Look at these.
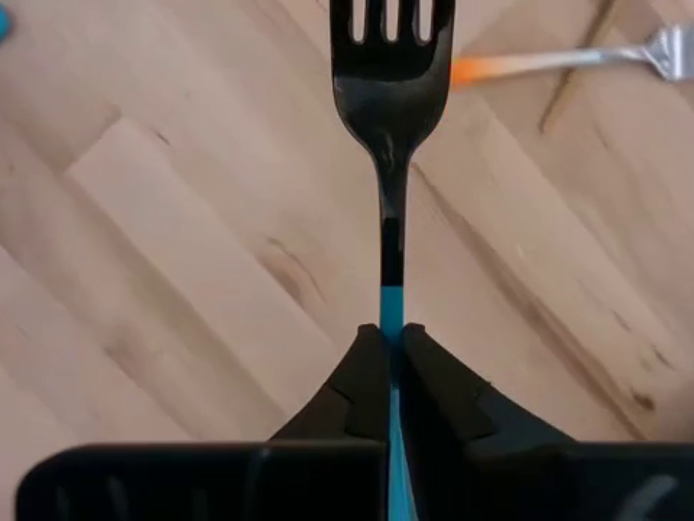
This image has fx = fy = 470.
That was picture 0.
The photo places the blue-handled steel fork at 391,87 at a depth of 9.5 cm.
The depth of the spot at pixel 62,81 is 22.8 cm.
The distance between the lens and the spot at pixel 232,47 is 22.8 cm.
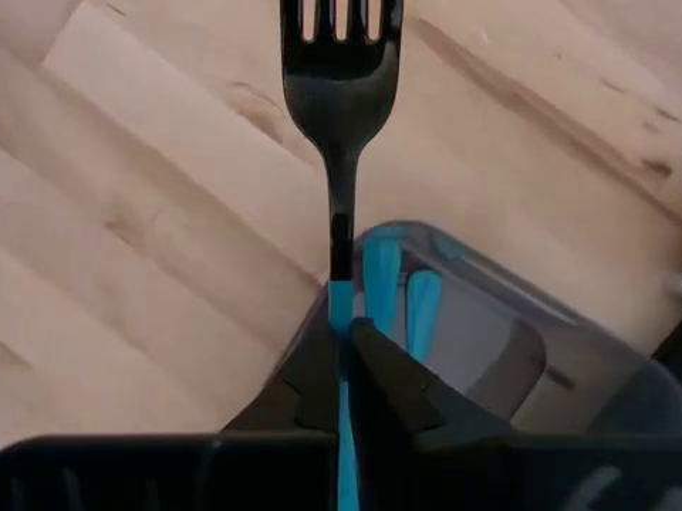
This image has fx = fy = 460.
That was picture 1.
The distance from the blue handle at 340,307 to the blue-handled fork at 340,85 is 4.6 cm.
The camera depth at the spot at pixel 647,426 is 24.6 cm.
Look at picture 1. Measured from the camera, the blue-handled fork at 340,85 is 9.4 cm away.
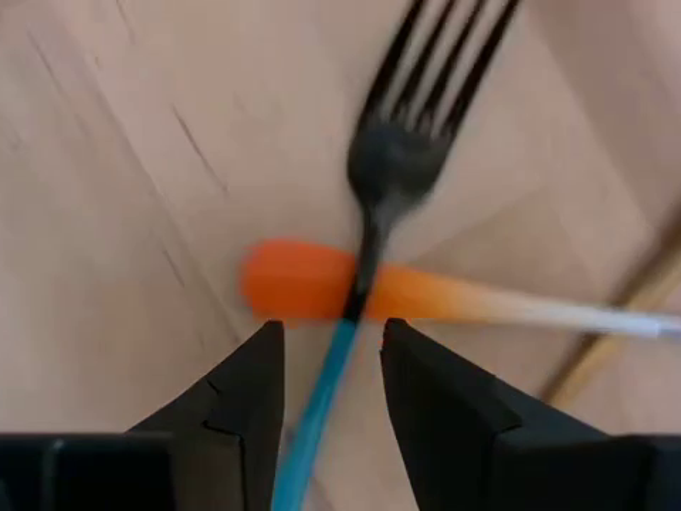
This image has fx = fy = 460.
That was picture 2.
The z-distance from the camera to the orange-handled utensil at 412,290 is 12.3 cm.
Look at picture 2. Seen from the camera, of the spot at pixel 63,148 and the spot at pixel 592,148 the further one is the spot at pixel 592,148.
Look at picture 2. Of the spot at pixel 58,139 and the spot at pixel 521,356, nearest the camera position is the spot at pixel 58,139.
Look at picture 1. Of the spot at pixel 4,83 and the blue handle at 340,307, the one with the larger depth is the spot at pixel 4,83.
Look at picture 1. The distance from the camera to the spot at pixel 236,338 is 24.9 cm.
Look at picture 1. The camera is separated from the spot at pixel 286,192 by 24.3 cm.
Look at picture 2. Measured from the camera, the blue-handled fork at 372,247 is 12.3 cm away.
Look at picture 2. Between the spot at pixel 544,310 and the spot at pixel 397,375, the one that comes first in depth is the spot at pixel 397,375.
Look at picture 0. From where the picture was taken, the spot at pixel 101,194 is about 23.4 cm away.
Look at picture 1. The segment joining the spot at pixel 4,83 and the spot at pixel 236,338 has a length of 18.8 cm.
